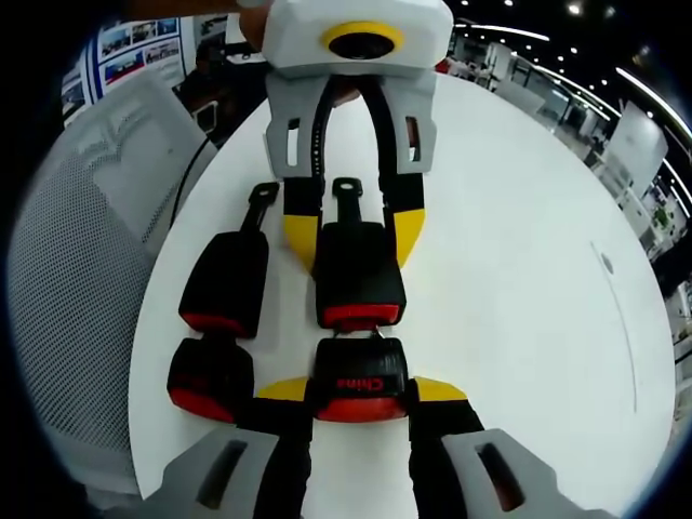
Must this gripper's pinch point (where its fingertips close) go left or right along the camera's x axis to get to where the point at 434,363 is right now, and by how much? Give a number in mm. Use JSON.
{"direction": "right", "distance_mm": 51}

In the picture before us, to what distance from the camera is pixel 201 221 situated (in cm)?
19.7

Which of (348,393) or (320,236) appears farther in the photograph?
(320,236)

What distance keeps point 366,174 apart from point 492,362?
0.735ft

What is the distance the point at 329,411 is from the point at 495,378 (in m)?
0.121

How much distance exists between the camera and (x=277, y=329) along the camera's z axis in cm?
14.6

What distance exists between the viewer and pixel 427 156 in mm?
123

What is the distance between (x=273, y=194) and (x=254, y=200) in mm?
20

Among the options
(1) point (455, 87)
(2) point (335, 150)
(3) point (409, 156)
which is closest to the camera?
(3) point (409, 156)

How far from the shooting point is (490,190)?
25.2 cm

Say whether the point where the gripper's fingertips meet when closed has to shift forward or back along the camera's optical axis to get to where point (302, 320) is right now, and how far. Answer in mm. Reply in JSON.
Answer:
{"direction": "forward", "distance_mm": 26}

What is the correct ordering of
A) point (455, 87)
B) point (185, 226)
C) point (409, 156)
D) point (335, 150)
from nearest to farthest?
point (409, 156) → point (185, 226) → point (335, 150) → point (455, 87)

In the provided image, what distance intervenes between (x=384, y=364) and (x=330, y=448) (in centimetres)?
6.5

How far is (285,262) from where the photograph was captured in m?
0.176

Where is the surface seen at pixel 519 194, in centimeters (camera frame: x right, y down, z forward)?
(24.6, -10.9, 26.1)

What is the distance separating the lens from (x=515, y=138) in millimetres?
410

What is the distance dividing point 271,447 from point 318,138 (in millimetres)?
144

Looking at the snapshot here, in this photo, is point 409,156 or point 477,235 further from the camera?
point 477,235

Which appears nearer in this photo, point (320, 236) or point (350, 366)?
point (350, 366)

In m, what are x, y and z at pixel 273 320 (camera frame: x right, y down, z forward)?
(-0.055, 0.036, 0.149)

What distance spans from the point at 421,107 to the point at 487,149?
13.18 inches

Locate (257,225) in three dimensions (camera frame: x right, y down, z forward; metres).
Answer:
(-0.082, -0.037, 0.184)

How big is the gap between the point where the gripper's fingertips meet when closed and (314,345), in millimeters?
36

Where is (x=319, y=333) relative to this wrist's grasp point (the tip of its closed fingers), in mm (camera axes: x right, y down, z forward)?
(-26, -18, 21)

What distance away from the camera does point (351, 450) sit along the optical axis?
0.348 feet

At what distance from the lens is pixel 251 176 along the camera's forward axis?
237 millimetres

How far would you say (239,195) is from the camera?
0.218 meters
